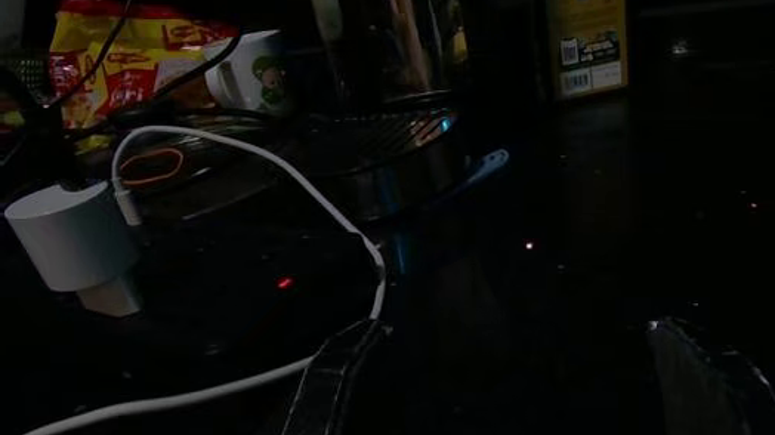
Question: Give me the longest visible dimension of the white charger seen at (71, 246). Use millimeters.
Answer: 55

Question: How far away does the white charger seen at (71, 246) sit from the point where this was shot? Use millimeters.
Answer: 229

